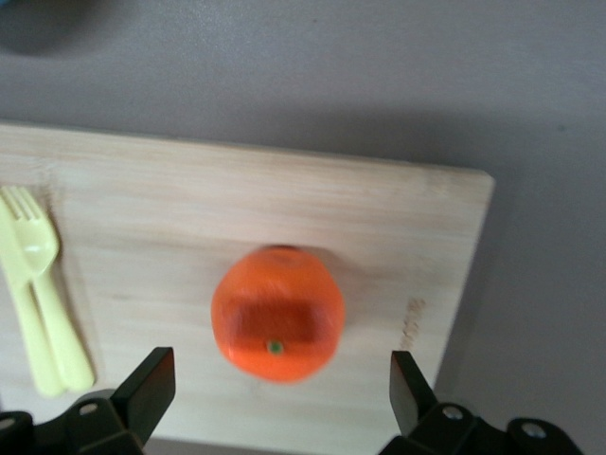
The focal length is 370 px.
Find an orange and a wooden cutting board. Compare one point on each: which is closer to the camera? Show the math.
Orange: at (278, 308), depth ≈ 18.6 cm
Wooden cutting board: at (154, 215), depth ≈ 22.4 cm
Compare the depths: 18.6 < 22.4
Answer: orange
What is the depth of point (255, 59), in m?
0.20
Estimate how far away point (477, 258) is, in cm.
23.9
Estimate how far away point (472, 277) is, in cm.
24.5
